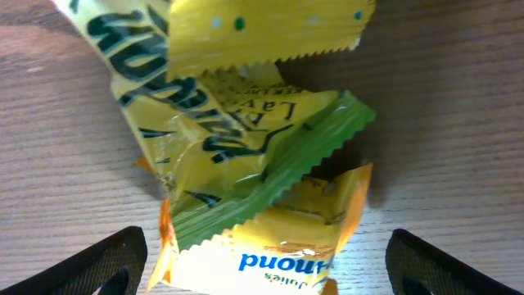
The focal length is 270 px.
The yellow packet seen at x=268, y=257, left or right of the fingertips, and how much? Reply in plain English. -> Roughly 0.2 centimeters right for the yellow packet seen at x=268, y=257.
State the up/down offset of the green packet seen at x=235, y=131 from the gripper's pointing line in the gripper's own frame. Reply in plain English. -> Approximately 5.1 centimeters up.
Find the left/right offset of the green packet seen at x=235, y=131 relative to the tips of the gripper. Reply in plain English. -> Should be 0.5 centimeters left.
